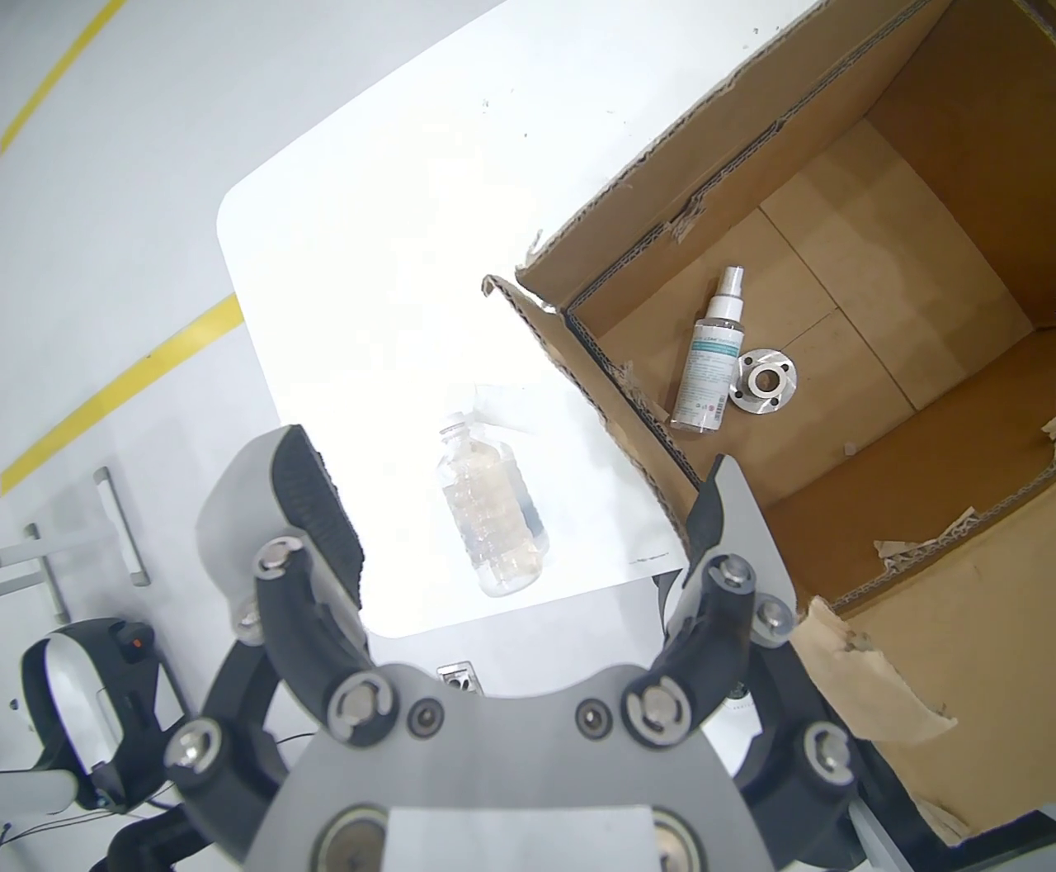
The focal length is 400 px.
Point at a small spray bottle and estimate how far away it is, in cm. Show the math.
Pixel: (713, 354)
Edges: (693, 431), (735, 266)
Apparent size = sqrt((735 - 693)^2 + (431 - 266)^2) = 170 px
Actual size: about 14.1 cm
Distance from the camera = focal length * actual size / apparent size = 400 * 14.1 / 170 = 33.2 cm
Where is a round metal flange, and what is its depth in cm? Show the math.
Pixel: (765, 378)
Edges: (756, 414), (774, 350)
Apparent size = sqrt((774 - 756)^2 + (414 - 350)^2) = 66 px
Actual size: about 5.6 cm
Distance from the camera = focal length * actual size / apparent size = 400 * 5.6 / 66 = 33.9 cm
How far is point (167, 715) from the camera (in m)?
1.373
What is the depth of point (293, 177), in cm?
41.4
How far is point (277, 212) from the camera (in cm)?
42.5
